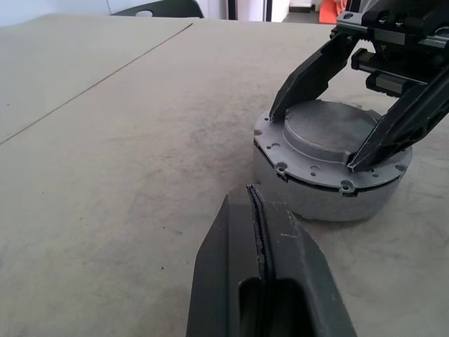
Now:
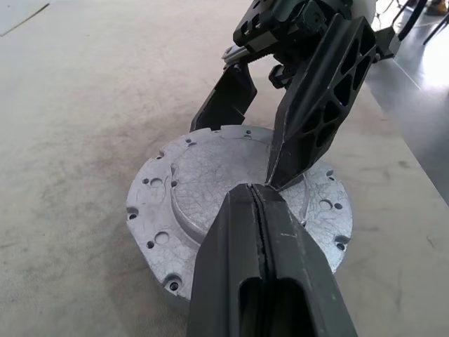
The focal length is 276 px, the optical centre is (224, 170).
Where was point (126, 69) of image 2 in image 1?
[249, 69]
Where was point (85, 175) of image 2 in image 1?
[218, 129]
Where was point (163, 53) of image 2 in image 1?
[278, 61]
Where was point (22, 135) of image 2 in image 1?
[177, 101]
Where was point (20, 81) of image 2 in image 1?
[175, 69]
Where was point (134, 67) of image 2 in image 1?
[255, 68]
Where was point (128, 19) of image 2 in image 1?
[253, 34]
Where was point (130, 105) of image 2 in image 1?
[251, 93]
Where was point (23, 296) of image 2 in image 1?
[180, 182]
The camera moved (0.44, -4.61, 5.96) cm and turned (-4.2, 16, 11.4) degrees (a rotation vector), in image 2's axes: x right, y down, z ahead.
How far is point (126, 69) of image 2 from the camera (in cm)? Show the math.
Match in image 1: (249, 69)
Lens distortion: small
Corrected for the turn = (249, 69) rotated by (4.2, -16, -11.4) degrees = (147, 47)
Disparity in y = 47 - 69 = -22 px
Pixels from centre = 47 - 170 = -123 px
Depth = (focal length × move down - pixels from centre × move ahead) / disparity = (276 × (-4.61) - (-123) × 5.96) / (-22) = (-1272.36 - (-733.08)) / (-22) = -539.28 / (-22) = 24.5 cm
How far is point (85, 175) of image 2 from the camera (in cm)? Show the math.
Match in image 1: (218, 129)
Lens distortion: small
Corrected for the turn = (218, 129) rotated by (4.2, -16, -11.4) degrees = (127, 116)
Disparity in y = 116 - 175 = -59 px
Pixels from centre = 116 - 170 = -54 px
Depth = (focal length × move down - pixels from centre × move ahead) / disparity = (276 × (-4.61) - (-54) × 5.96) / (-59) = (-1272.36 - (-321.84)) / (-59) = -950.52 / (-59) = 16.1 cm
